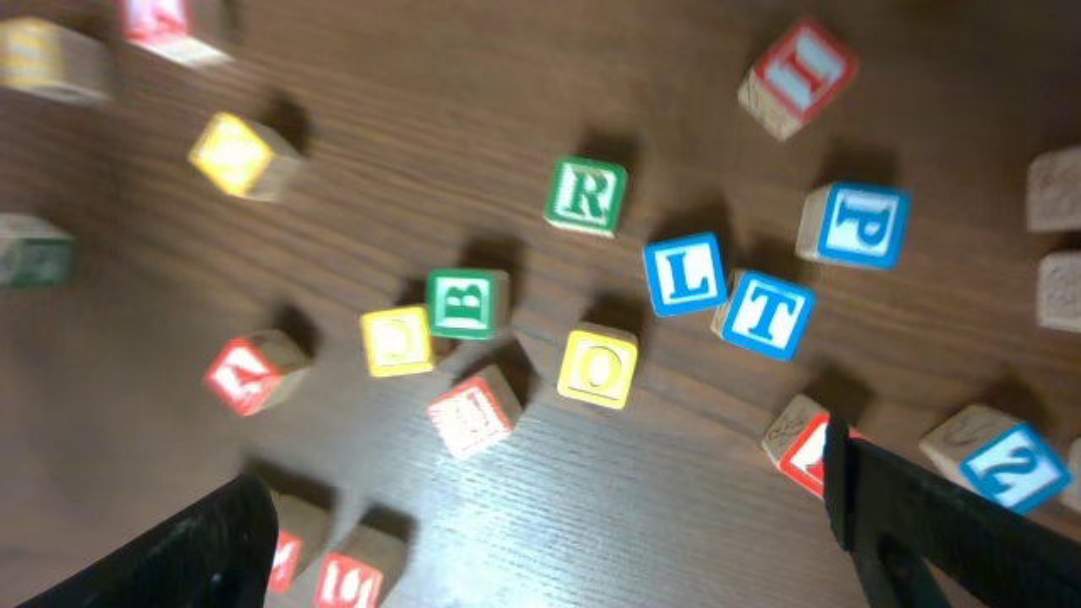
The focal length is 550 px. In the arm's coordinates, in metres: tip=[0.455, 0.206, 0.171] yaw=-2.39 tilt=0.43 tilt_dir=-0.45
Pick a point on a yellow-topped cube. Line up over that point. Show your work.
Yellow-topped cube: pixel (602, 347)
Where the gripper would land: (591, 373)
Gap right in the picture ≈ 0.005 m
Gap up in the picture ≈ 0.011 m
Picture right, in the arm's axes = (cos(yaw), sin(yaw)) = (cos(-2.39), sin(-2.39)) = (-0.731, -0.683)
Picture up, in the arm's axes = (-sin(yaw), cos(yaw)) = (0.683, -0.731)
Move = gap right * picture right + gap up * picture up = 0.005 * (-0.731, -0.683) + 0.011 * (0.683, -0.731) = (0.004, -0.011) m
New position = tip + move = (0.455, 0.206) + (0.004, -0.011) = (0.459, 0.195) m
Length of the move = sqrt(0.004^2 + (-0.011)^2) = 0.012 m
Lined up already (within 0.02 m)? 0.012 < 0.02, so yes
